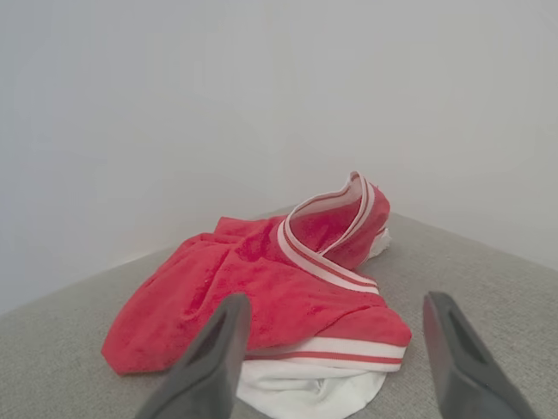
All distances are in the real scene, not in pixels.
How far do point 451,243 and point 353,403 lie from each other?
20.6cm

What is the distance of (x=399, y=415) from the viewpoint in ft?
0.727

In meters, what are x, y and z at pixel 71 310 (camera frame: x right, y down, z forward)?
(-0.175, 0.086, 0.376)

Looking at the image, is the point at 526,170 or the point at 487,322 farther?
the point at 526,170

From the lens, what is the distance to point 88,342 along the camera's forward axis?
0.330 m

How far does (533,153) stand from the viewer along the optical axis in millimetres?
460

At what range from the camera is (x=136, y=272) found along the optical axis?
1.391 feet

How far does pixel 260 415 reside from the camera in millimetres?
237

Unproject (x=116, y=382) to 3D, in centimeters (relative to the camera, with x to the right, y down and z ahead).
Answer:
(-10.6, 11.4, 28.6)

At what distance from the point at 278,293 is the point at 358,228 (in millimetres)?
114

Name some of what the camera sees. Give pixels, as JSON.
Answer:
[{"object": "garment", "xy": [260, 292]}]

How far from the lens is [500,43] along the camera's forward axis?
455mm

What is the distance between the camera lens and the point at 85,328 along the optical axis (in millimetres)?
349

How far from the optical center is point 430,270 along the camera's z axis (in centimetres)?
34.6

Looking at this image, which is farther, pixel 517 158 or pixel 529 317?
pixel 517 158

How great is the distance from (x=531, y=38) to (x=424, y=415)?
40.6 centimetres

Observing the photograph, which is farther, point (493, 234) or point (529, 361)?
point (493, 234)

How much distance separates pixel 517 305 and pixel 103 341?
12.04 inches
